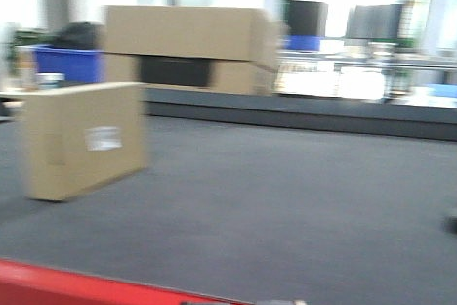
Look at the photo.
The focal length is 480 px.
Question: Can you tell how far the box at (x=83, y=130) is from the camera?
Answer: about 657 millimeters

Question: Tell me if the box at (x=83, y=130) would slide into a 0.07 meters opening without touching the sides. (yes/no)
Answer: no

